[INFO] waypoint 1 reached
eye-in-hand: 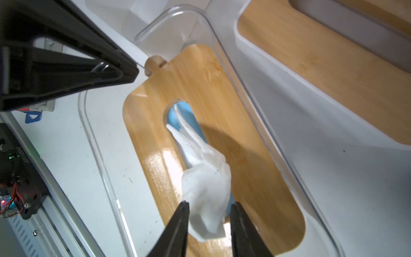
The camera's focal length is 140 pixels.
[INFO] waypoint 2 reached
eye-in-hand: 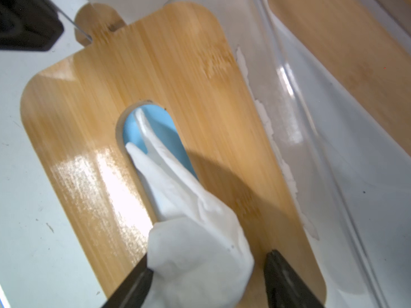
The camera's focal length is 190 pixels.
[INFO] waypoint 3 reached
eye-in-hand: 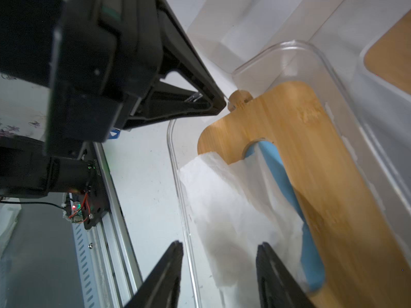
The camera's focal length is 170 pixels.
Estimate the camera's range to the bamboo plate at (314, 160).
11.4 cm
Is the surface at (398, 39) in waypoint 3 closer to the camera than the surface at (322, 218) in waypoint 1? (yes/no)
yes
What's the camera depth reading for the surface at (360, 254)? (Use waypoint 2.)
16.6 cm
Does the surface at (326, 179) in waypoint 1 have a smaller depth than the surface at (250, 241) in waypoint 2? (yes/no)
no
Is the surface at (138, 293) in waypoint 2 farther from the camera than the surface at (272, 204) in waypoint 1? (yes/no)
no
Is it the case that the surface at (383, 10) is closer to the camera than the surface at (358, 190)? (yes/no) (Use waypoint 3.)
no
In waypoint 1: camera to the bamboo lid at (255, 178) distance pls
11.1 cm
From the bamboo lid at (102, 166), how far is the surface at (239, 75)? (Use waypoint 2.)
8.2 cm
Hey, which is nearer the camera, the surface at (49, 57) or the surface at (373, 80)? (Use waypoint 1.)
the surface at (49, 57)
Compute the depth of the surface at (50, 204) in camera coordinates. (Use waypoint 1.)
26.9 cm
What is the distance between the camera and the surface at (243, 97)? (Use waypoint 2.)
9.5 cm
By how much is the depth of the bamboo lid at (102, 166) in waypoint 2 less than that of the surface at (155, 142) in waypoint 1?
4.0 cm
